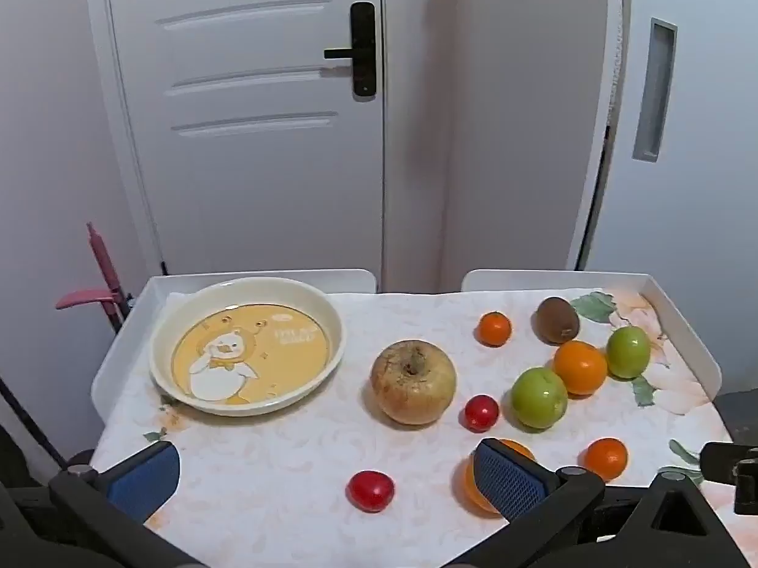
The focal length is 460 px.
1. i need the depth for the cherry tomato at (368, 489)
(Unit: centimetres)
Looks like 32.3cm.
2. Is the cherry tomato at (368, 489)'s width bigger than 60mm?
nope
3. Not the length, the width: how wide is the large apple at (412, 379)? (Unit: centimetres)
My estimate is 7.0cm.
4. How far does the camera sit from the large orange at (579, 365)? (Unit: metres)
Roughly 0.384m from the viewpoint.
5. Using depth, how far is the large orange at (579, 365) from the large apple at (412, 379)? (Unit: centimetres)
The distance is about 17.1cm.
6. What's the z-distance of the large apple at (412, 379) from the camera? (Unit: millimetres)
I'd say 361mm.
